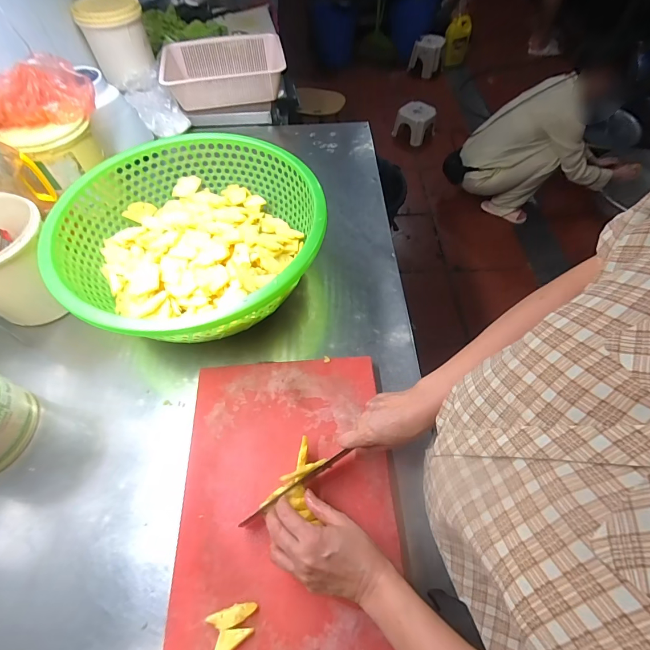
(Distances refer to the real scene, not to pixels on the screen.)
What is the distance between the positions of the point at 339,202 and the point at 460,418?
66.9cm

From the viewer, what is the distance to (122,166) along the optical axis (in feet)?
2.268

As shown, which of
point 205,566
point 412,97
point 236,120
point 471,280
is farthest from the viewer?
point 412,97

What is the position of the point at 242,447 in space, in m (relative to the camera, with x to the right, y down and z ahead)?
(-0.127, 0.188, 0.543)

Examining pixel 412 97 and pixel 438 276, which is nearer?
pixel 438 276

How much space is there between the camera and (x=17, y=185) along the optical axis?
64.4 cm

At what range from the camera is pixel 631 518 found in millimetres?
164

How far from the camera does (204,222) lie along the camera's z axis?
2.297 feet

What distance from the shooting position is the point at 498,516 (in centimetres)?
23.5

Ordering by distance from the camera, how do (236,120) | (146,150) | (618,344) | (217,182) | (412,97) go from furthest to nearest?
(412,97), (236,120), (217,182), (146,150), (618,344)

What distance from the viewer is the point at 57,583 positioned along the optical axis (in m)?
0.471

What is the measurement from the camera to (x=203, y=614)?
0.430 m

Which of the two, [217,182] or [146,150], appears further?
[217,182]

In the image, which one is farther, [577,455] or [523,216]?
[523,216]

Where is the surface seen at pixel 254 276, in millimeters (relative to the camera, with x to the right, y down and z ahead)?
(-116, -79, 577)

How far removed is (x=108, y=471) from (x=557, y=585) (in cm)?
58.3

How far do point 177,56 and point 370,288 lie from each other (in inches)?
36.91

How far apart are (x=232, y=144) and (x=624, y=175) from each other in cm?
184.2

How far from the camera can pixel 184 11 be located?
4.532ft

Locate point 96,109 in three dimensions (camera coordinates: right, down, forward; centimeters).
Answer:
(-48.6, -45.8, 75.4)

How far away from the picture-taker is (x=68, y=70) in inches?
27.49

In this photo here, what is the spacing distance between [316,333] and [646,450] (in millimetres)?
538

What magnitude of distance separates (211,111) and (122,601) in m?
1.111
